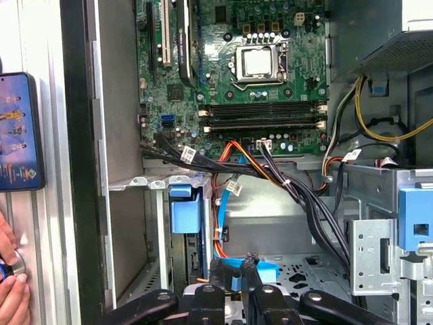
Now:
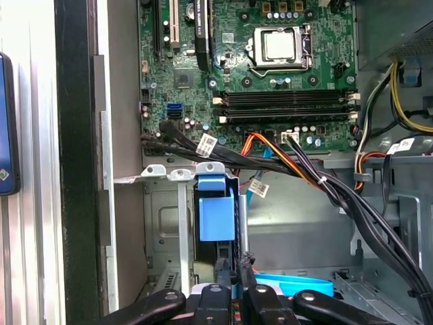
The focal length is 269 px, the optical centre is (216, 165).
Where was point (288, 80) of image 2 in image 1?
[265, 93]
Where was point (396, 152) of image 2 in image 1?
[348, 160]
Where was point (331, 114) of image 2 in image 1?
[300, 125]
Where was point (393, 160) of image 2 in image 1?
[345, 167]
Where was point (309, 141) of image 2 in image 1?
[283, 147]
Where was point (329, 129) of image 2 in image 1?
[302, 136]
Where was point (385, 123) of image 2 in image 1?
[355, 129]
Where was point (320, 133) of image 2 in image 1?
[292, 140]
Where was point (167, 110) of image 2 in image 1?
[161, 121]
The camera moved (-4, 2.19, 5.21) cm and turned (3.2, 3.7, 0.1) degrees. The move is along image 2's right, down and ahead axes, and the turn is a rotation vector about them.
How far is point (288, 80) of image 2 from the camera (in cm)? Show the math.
In image 1: (265, 93)
Lens distortion: small
Corrected for the turn = (265, 93) rotated by (-3.2, -3.7, -0.1) degrees = (247, 109)
Parallax in x = 247 - 288 = -41 px
Pixels from centre = 247 - 216 = 31 px
Depth = (focal length × move right - pixels from centre × move ahead) / parallax = (269 × (-4) - 31 × 5.21) / (-41) = (-1076 - 161.51) / (-41) = -1237.51 / (-41) = 30.2 cm
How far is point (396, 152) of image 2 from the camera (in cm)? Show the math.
In image 1: (348, 160)
Lens distortion: small
Corrected for the turn = (348, 160) rotated by (-3.2, -3.7, -0.1) degrees = (327, 175)
Parallax in x = 327 - 396 = -69 px
Pixels from centre = 327 - 216 = 111 px
Depth = (focal length × move right - pixels from centre × move ahead) / parallax = (269 × (-4) - 111 × 5.21) / (-69) = (-1076 - 578.31) / (-69) = -1654.31 / (-69) = 24.0 cm
